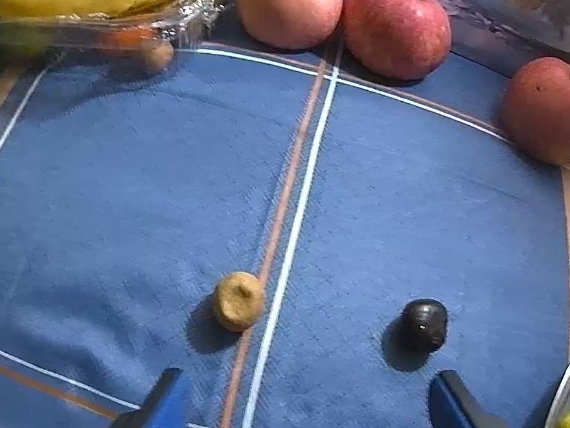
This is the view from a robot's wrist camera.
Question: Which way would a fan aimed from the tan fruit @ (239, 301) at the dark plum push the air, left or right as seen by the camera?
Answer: right

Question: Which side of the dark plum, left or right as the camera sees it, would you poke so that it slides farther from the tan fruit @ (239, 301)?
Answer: left

